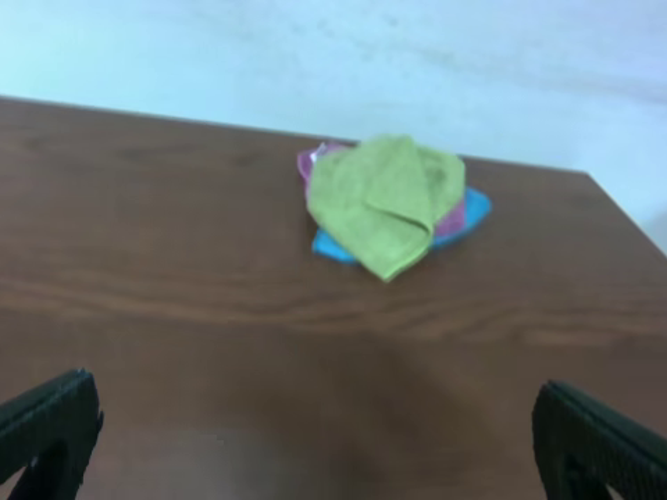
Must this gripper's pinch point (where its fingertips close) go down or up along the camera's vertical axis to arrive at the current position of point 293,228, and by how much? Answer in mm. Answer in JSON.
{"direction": "up", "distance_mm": 57}

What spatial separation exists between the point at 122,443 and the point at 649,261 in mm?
615

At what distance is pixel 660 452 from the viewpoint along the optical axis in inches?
2.61

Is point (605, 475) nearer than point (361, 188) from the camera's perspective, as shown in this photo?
Yes

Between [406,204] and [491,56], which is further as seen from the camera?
[491,56]

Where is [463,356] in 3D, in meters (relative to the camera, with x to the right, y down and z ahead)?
(0.113, 0.093, 0.400)

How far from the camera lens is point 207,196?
492mm

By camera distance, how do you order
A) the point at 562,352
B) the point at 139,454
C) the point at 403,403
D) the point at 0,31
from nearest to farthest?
the point at 139,454
the point at 403,403
the point at 562,352
the point at 0,31

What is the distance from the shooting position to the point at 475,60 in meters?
0.63

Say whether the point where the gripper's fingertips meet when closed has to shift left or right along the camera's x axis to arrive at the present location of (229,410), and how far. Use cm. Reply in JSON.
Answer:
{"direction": "left", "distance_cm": 6.9}

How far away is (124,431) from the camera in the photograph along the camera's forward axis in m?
0.29

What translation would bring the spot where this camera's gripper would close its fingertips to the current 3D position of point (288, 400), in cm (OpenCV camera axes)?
(-2.9, 7.7, 23.9)

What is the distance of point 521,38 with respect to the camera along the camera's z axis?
612 mm

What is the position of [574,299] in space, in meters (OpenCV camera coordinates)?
(0.256, 0.053, 0.490)

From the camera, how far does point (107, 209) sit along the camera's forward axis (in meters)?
0.45

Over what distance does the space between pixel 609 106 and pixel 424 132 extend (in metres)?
0.28

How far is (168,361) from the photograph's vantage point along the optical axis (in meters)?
0.34

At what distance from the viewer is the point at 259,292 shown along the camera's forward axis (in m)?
0.41

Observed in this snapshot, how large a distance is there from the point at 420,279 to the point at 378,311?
70mm

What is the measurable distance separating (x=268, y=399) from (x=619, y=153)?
0.70 metres

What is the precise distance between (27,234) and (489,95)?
606mm

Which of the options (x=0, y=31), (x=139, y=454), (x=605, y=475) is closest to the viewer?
(x=605, y=475)

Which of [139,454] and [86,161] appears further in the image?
[86,161]

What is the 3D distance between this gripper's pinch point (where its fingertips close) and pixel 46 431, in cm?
4.9

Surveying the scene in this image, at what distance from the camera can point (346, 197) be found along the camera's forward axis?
18.45 inches

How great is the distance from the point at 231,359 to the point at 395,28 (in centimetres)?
47.4

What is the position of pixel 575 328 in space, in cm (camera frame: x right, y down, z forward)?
(24.0, 7.8, 45.7)
